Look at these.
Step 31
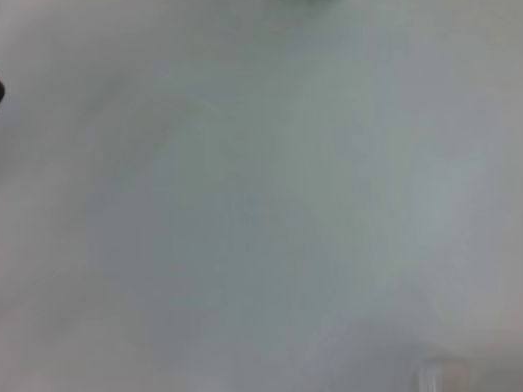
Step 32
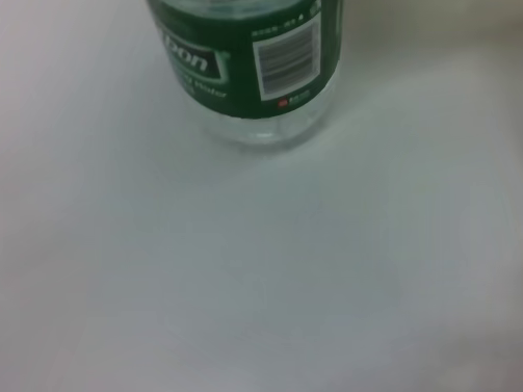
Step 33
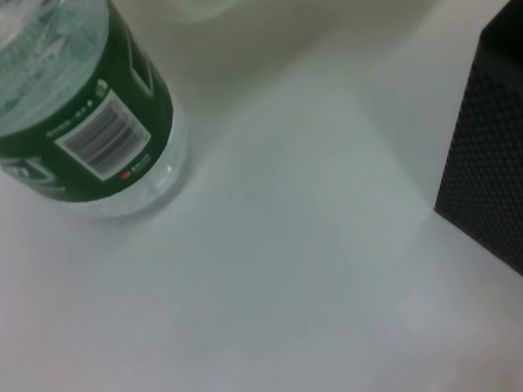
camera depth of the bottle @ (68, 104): 16.5 centimetres
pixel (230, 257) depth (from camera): 22.6 centimetres
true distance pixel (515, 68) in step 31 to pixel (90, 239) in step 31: 15.4 centimetres
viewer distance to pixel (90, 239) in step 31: 21.9 centimetres
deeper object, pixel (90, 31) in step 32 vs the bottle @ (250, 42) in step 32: pixel (90, 31) in step 32
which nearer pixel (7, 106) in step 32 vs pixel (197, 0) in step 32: pixel (197, 0) in step 32
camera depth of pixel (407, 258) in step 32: 21.5 centimetres
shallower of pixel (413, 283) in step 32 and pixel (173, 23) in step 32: pixel (173, 23) in step 32
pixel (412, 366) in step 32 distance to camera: 20.2 centimetres
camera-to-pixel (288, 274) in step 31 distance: 20.4 centimetres
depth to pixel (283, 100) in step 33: 24.4 centimetres
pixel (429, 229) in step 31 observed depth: 19.8 centimetres
